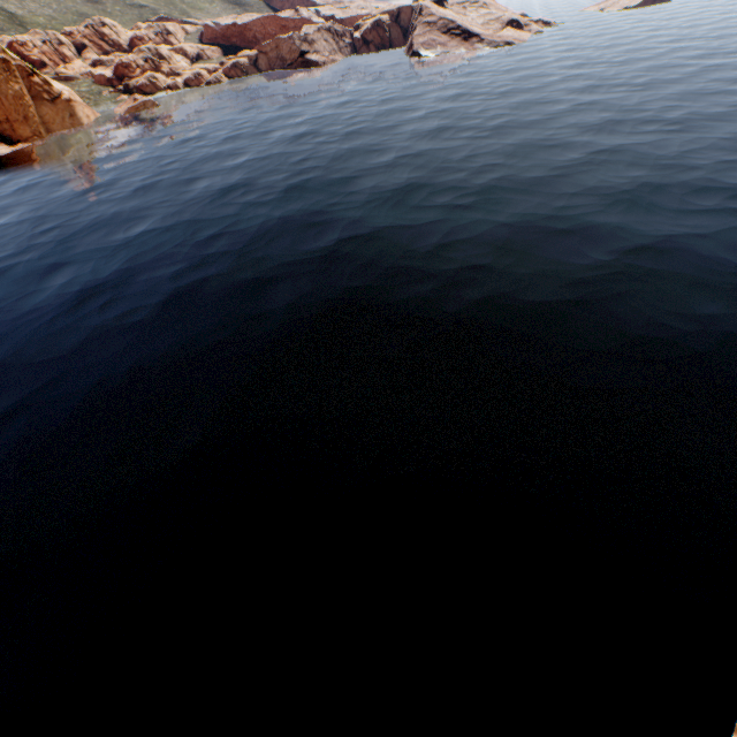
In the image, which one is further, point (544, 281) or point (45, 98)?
point (45, 98)

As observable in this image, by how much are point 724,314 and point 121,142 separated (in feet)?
274

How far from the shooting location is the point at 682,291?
21.1m

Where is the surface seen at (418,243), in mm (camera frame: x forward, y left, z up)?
(28109, -3821, 9531)

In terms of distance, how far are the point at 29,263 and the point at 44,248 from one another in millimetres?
2850

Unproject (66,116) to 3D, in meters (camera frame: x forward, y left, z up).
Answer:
(76.38, 62.65, 52.15)

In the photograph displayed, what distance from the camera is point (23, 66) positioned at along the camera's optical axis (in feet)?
227

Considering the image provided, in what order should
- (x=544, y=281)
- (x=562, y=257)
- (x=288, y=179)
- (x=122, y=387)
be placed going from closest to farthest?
(x=122, y=387)
(x=544, y=281)
(x=562, y=257)
(x=288, y=179)

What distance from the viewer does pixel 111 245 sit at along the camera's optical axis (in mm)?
33625

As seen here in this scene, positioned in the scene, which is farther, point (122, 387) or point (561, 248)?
point (561, 248)

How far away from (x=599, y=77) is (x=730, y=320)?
64435 millimetres

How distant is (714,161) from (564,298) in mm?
26651

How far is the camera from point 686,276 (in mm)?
21984

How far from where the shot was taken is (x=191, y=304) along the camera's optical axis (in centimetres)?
2542

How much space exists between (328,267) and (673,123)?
44.4 m

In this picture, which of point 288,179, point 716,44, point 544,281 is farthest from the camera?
point 716,44

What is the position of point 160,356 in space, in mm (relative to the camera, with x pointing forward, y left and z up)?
(21812, 12304, 716)

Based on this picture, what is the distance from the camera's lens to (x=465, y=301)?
886 inches

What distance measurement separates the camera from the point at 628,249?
24.7 meters

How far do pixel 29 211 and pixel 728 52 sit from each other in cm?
11045

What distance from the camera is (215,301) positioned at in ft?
83.4

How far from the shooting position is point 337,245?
1148 inches

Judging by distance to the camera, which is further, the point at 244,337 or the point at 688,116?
the point at 688,116
